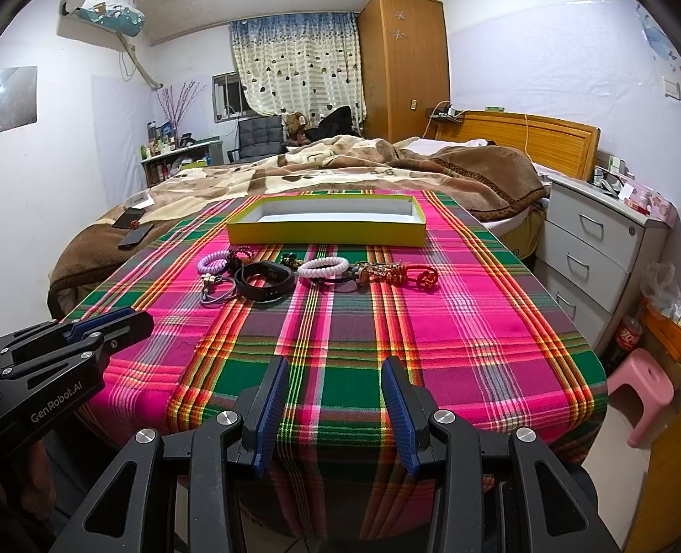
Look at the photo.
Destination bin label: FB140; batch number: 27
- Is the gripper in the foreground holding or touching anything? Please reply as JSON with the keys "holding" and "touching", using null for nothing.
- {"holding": null, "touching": null}
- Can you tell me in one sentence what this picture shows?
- A gripper faces a table with a bright plaid cloth, where hair ties and bracelets lie in front of a shallow yellow-green box, with a bed and bedroom furniture behind.
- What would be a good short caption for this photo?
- Hair ties on a plaid bedroom table
- the shallow yellow box at (326, 233) vs the point at (397, 272), which is further away
Answer in JSON.
- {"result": "shallow yellow box"}
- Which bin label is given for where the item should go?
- The destination bin label is FB140.
